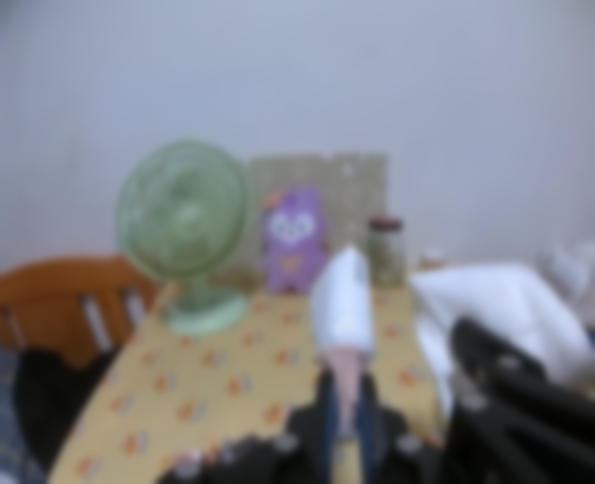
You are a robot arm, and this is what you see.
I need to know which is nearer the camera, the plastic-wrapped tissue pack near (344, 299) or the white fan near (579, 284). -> the plastic-wrapped tissue pack
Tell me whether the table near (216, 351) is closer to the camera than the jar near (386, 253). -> yes
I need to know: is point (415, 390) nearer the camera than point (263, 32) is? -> yes
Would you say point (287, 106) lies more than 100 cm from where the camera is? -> no
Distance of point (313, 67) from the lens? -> roughly 64.3 cm
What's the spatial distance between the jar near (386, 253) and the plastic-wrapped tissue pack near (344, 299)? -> roughly 53.4 cm
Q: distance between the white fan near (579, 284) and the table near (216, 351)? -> roughly 87.2 cm
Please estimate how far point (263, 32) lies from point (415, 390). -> roughly 77.0 cm
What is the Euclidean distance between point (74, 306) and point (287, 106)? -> roughly 78.9 cm
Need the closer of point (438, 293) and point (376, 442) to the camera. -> point (376, 442)
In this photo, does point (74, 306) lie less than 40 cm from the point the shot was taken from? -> no
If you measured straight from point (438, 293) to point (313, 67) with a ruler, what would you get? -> roughly 66.9 cm
